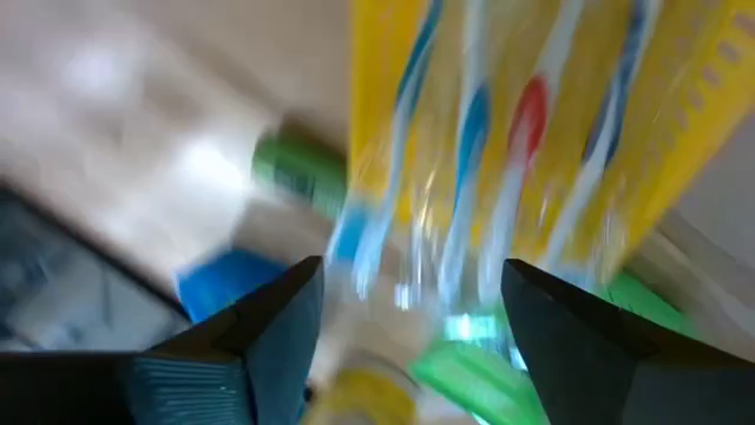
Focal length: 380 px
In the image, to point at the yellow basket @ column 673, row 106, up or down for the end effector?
Up
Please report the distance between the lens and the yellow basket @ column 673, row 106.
5.0 in
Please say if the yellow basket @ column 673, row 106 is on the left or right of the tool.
Right
